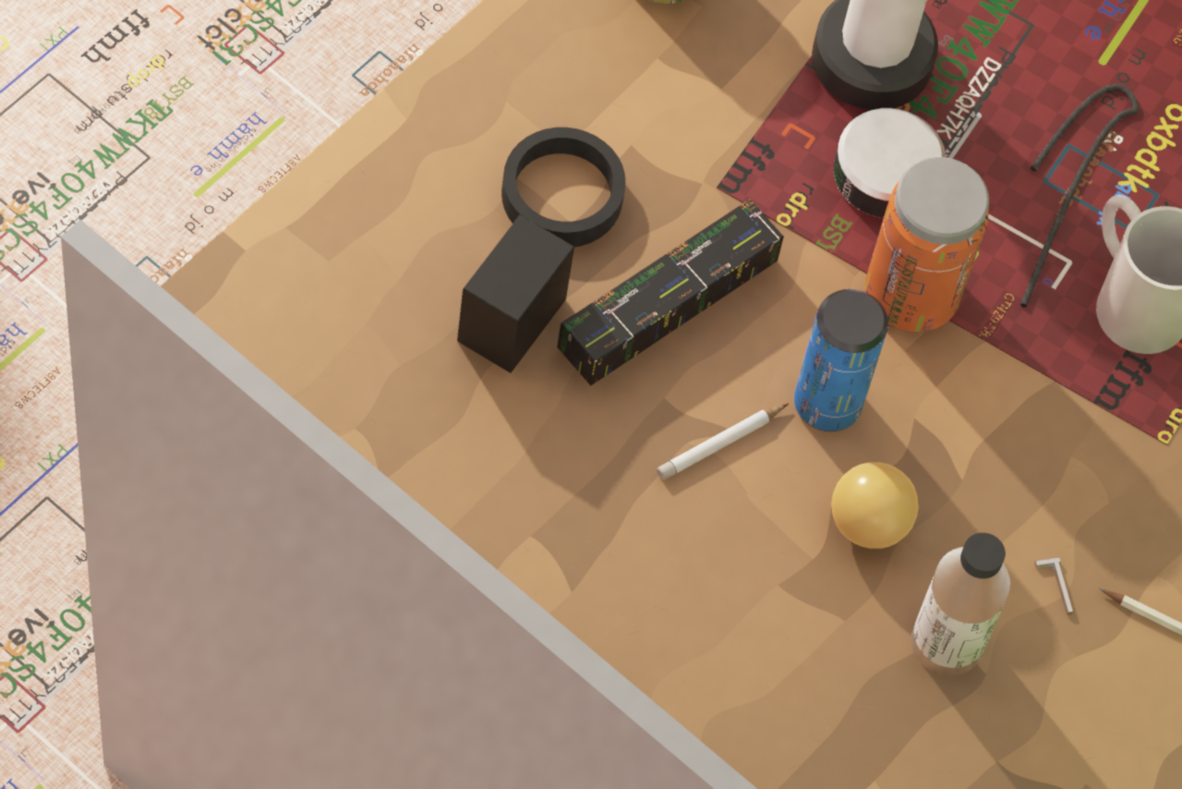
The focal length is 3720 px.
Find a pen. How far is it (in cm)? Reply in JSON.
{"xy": [717, 442], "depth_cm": 279.9}
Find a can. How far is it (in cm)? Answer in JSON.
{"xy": [881, 155], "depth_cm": 290.0}
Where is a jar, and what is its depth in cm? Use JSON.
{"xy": [928, 243], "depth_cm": 275.3}
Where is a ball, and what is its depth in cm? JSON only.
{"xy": [874, 505], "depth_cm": 272.8}
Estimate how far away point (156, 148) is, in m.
3.85
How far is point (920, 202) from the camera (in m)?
2.75
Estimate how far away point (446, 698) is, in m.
2.74
